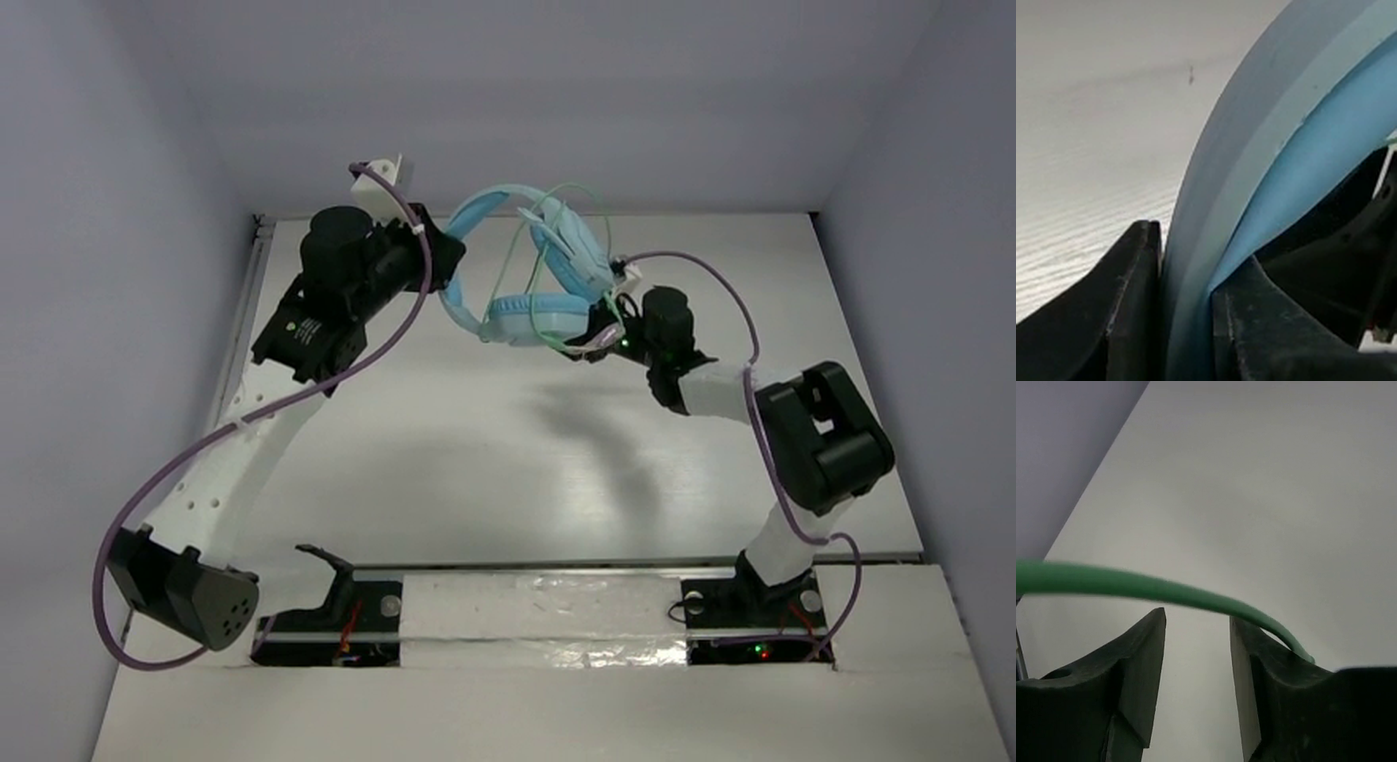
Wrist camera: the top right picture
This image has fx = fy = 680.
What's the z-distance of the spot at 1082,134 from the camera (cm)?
54.4 centimeters
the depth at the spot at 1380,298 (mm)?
366 millimeters
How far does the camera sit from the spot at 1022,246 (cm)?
49.1 centimeters
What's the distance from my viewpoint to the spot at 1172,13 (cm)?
62.6 centimeters
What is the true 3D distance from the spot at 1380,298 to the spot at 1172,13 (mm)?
365 millimeters
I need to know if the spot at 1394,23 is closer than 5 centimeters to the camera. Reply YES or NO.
NO
